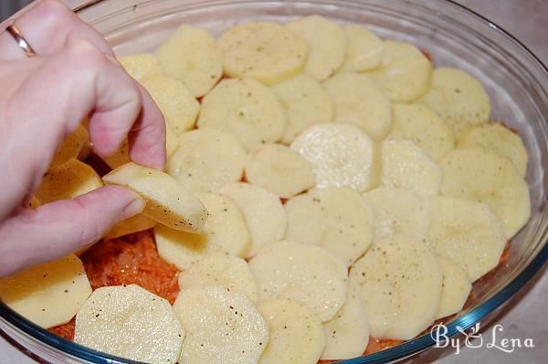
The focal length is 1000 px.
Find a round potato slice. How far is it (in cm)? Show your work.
Position in the image: (398, 288)
Edge pixels: (395, 239), (400, 339)
Size in pixels = sqrt((400 - 395)**2 + (339 - 239)**2) = 100 px
Real size ~ 5.2 cm
Depth = focal length * real size / size in pixels = 1000 * 5.2 / 100 = 52.0 cm
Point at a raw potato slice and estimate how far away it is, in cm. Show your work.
Position in the image: (162, 197)
Edge pixels: (116, 168), (204, 223)
Size in pixels = sqrt((204 - 116)**2 + (223 - 168)**2) = 104 px
Real size ~ 4.9 cm
Depth = focal length * real size / size in pixels = 1000 * 4.9 / 104 = 47.1 cm
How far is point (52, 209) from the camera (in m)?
0.431
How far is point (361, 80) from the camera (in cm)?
60.2
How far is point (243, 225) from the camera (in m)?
0.529
